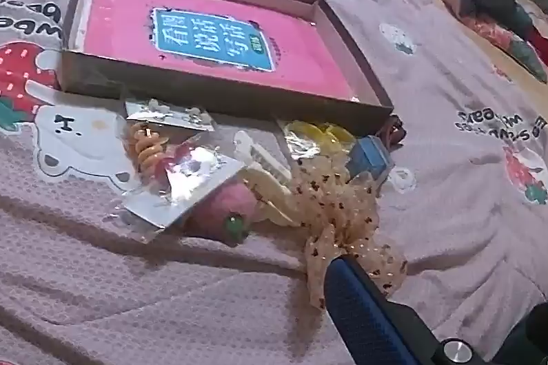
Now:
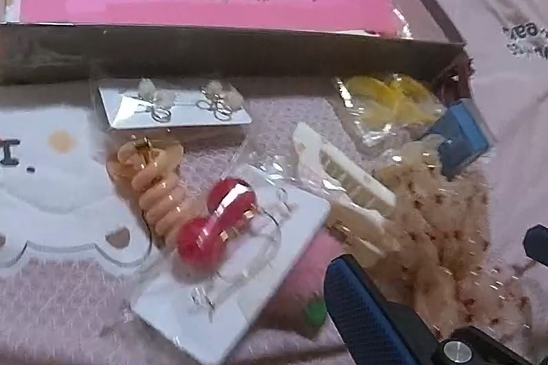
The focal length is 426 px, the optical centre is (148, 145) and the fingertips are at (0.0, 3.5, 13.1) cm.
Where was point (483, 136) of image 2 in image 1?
[382, 160]
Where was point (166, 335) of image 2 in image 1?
[139, 215]
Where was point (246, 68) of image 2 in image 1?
[219, 108]
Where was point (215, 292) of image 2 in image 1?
[171, 198]
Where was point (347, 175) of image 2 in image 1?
[267, 163]
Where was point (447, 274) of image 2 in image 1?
[330, 227]
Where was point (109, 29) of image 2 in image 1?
[139, 66]
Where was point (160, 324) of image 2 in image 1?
[138, 211]
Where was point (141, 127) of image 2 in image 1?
[146, 120]
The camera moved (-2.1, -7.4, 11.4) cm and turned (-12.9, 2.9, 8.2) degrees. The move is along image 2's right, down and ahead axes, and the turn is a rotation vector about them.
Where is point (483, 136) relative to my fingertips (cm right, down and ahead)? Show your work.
Match in image 1: (382, 160)
Lens distortion: too large to triangulate
Estimated depth ≈ 17.5 cm
Right of the camera ≈ 17.9 cm
Down from the camera ≈ -0.4 cm
Offset = (right, down, depth) − fingertips = (17.9, -0.4, 17.5) − (0.0, 3.5, 13.1) = (17.9, -3.9, 4.4) cm
Would closing now pinch that exact spot? no
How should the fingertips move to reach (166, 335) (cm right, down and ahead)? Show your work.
Match in image 1: (139, 215)
Lens distortion: significant, but it mostly cancels in the depth
Without the rotation = (139, 215) rotated by (12.9, -2.9, -8.2) degrees = (121, 121)
Shift in y = 121 − 335 = -214 px
Pixels from centre = 121 − 145 = -24 px
Depth = (focal length × move down − pixels from centre × move ahead) ÷ shift = (426 × (-7.4) − (-24) × 11.4) ÷ (-214) = (-3152.4 − (-273.6)) ÷ (-214) = -2878.8 ÷ (-214) = 13.5 cm
Right of the camera ≈ 0.6 cm
Down from the camera ≈ 6.5 cm
Offset = (right, down, depth) − fingertips = (0.6, 6.5, 13.5) − (0.0, 3.5, 13.1) = (0.6, 3.0, 0.4) cm
Would closing now pinch that exact spot? no
